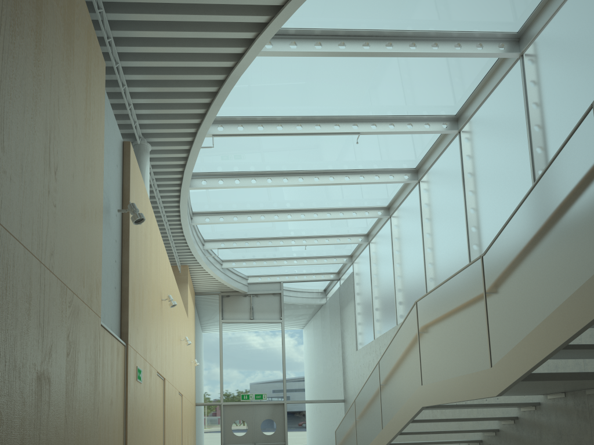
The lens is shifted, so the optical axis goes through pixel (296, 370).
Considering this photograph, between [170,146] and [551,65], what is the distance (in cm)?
501

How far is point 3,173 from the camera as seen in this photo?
2056mm

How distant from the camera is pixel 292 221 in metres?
11.1

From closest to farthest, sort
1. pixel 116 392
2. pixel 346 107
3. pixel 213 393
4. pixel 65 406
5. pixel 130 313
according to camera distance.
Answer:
1. pixel 65 406
2. pixel 116 392
3. pixel 130 313
4. pixel 346 107
5. pixel 213 393

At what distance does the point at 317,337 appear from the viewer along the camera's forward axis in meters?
16.0

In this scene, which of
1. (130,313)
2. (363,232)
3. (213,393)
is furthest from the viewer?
(213,393)

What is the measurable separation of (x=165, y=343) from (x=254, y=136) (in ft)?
11.4

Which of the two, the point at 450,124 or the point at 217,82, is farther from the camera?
the point at 450,124

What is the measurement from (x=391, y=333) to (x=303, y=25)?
6.75 meters

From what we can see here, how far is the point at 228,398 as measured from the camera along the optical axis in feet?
50.4

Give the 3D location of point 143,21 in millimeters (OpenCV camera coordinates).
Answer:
(-1549, -3523, 4974)

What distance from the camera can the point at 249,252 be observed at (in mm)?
13610

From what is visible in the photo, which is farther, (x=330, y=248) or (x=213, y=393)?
(x=213, y=393)

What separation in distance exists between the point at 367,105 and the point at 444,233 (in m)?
2.51

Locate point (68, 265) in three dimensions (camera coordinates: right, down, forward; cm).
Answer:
(-134, -61, 290)

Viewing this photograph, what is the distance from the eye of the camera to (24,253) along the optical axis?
2.25 metres

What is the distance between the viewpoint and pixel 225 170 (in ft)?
29.3

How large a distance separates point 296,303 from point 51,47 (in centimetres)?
1349

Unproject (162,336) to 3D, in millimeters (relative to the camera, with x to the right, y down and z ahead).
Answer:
(-1973, -491, 7211)

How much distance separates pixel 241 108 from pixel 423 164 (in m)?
3.92

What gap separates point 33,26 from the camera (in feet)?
7.89

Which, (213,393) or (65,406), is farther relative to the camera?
(213,393)

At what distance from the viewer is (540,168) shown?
5993 mm
